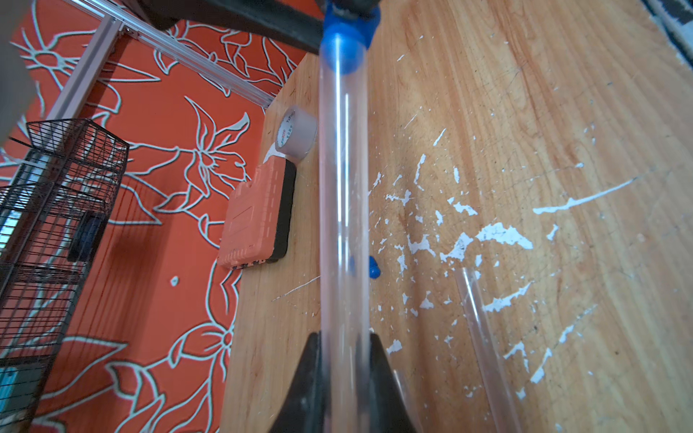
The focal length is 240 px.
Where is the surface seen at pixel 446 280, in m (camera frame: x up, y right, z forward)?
(-0.058, 0.083, 0.211)

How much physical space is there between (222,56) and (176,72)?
136 mm

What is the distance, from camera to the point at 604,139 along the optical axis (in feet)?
0.51

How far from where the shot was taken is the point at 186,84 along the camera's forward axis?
700 millimetres

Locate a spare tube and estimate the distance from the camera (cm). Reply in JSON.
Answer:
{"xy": [483, 337], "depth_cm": 18.0}

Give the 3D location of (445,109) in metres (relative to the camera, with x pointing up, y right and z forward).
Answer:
(0.098, 0.099, 0.255)

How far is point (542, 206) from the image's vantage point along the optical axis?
17.1cm

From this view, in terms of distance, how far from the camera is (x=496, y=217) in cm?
19.3

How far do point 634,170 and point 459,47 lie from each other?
0.19 m

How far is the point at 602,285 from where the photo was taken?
0.462 feet

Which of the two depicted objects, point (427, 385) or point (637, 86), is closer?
point (637, 86)

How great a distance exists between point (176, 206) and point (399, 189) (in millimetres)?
578

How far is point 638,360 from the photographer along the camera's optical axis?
0.12 meters

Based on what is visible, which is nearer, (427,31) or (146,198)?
(427,31)

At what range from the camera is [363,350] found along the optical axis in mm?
64

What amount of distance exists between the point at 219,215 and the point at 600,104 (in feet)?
2.37

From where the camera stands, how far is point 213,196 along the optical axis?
661mm

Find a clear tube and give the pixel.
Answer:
(343, 187)

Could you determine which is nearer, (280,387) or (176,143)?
(280,387)
